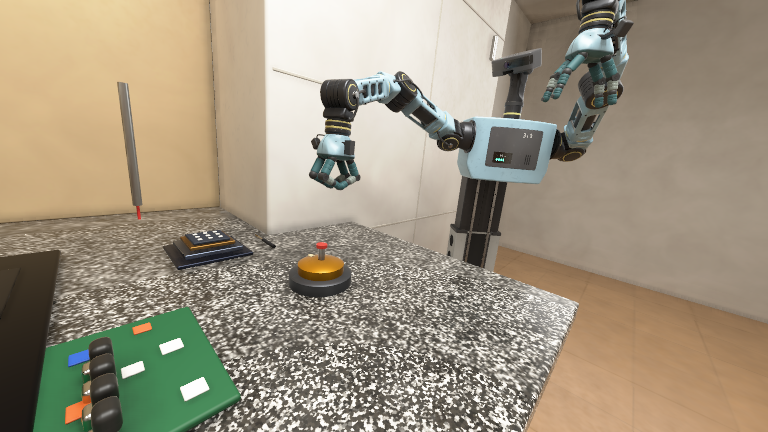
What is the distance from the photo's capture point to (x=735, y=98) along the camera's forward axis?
2.48 m

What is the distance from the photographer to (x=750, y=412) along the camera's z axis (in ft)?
4.93

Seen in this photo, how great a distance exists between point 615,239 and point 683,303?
0.81 metres

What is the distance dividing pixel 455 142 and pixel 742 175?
134.56 inches

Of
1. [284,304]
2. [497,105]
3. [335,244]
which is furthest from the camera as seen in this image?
[497,105]

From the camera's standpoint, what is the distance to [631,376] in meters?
1.69

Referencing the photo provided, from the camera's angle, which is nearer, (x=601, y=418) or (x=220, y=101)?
(x=220, y=101)

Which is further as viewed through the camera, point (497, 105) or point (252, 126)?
point (497, 105)

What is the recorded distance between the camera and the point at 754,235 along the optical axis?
249.3 centimetres

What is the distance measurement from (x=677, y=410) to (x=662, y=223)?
7.236ft

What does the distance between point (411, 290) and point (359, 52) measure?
945 millimetres

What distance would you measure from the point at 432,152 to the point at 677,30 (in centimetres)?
317.7

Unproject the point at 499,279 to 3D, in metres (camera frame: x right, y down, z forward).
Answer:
(0.331, 0.182, 0.775)

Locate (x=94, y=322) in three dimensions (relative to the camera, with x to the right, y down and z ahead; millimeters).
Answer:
(-493, 182, 461)

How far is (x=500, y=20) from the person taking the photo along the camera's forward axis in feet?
6.06

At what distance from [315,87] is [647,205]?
146.33 inches

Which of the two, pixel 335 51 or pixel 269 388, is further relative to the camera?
pixel 335 51

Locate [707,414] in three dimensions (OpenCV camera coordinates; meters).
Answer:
(1.755, 1.077, 1.466)

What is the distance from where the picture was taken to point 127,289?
563mm

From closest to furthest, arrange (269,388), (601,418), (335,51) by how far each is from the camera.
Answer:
(269,388), (335,51), (601,418)

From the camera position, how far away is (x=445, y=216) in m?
1.89

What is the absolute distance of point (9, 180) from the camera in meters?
0.84

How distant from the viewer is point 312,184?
3.456ft
